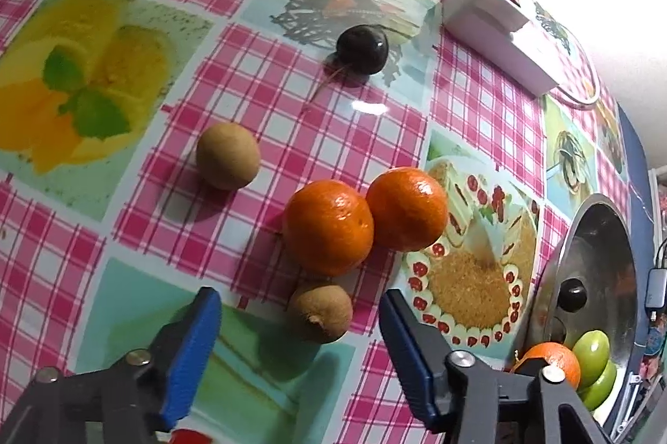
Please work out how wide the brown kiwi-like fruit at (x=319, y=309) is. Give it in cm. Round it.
Looks like 2 centimetres.
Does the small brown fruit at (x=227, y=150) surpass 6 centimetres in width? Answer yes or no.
No.
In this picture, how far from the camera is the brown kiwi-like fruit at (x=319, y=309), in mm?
The camera is 112 millimetres from the brown kiwi-like fruit at (x=319, y=309).
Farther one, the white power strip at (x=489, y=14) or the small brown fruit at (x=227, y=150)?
My answer is the white power strip.
